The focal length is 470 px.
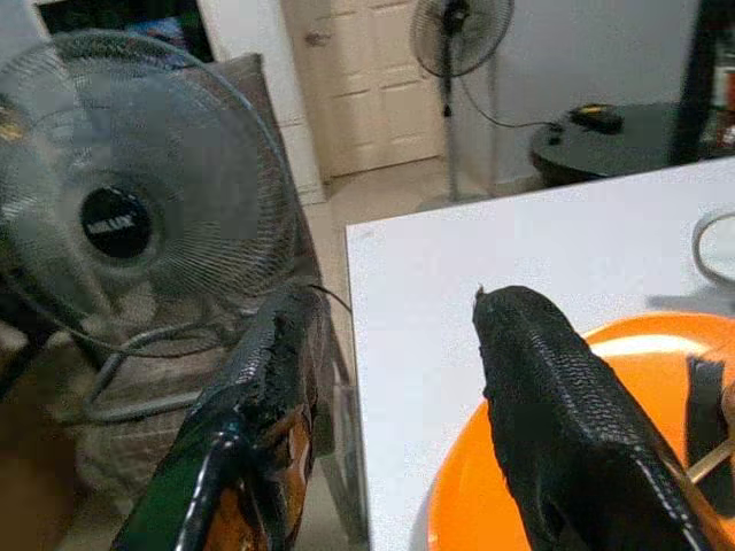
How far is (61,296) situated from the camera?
641mm

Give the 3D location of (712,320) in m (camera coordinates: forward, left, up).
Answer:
(0.249, -0.184, -0.027)

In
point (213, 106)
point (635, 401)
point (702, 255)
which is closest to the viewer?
point (635, 401)

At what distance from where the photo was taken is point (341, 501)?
813 mm

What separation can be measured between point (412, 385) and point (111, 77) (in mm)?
529

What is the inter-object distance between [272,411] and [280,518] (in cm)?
1.8

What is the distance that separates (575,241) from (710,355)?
0.173m

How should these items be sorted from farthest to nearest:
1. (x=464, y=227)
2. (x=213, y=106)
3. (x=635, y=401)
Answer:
(x=213, y=106), (x=464, y=227), (x=635, y=401)

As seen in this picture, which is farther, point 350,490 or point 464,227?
point 350,490

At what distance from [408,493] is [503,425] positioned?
164 mm

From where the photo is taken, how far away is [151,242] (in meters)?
0.602

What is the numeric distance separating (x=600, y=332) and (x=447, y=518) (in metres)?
0.137

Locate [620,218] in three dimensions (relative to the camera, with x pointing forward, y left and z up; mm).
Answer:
(421, -229, 46)

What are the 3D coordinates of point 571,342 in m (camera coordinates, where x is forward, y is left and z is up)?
(0.071, -0.031, -0.011)

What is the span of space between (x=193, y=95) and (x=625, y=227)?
19.59 inches

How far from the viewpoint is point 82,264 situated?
61.9 centimetres

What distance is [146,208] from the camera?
590mm

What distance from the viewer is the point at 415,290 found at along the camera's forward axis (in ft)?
1.241

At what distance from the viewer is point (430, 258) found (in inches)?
16.41

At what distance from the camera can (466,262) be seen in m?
0.402

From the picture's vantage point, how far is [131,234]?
0.596 metres

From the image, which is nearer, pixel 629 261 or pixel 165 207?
pixel 629 261
